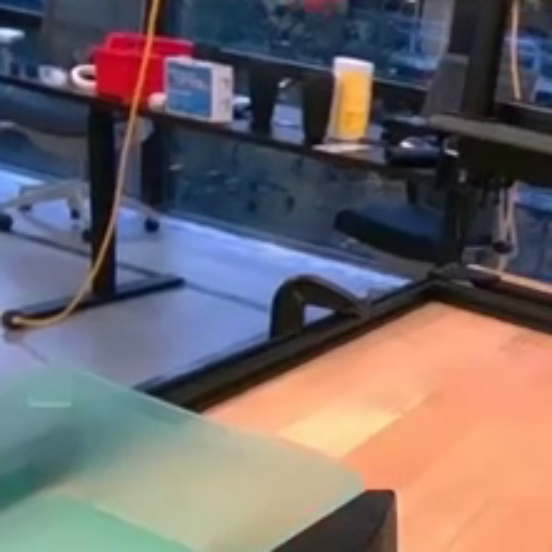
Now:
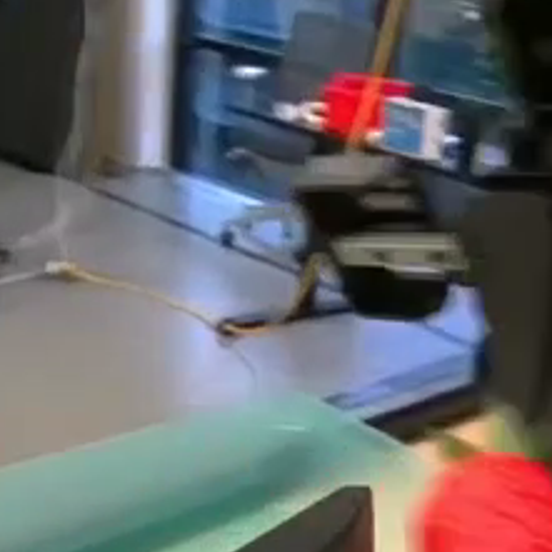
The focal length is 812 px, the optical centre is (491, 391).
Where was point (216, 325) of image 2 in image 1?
[0, 319]
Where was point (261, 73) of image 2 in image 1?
[17, 36]
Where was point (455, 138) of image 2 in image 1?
[245, 98]
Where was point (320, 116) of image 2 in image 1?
[91, 80]
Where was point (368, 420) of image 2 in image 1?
[148, 390]
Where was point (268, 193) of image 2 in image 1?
[47, 170]
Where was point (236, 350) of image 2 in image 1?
[26, 345]
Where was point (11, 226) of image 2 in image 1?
out of view
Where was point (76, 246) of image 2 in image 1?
out of view
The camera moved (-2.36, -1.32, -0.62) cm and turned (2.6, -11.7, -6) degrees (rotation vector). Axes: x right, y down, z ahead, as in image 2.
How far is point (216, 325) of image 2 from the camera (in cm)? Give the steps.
Same point in image 1: (0, 319)
Lens distortion: too large to triangulate
Depth ≈ 302.3 cm
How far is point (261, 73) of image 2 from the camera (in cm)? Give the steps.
Same point in image 1: (17, 36)
Lens distortion: too large to triangulate
Depth ≈ 431.0 cm
